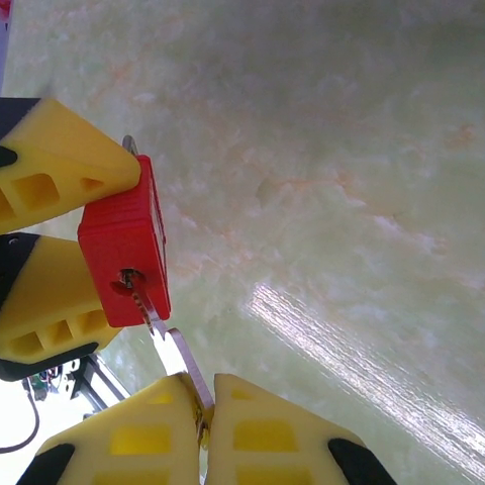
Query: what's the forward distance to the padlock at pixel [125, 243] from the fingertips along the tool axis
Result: 2.7 centimeters
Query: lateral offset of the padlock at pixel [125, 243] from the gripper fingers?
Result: left: 2.0 centimeters
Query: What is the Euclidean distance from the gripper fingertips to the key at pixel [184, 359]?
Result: 1.4 centimeters
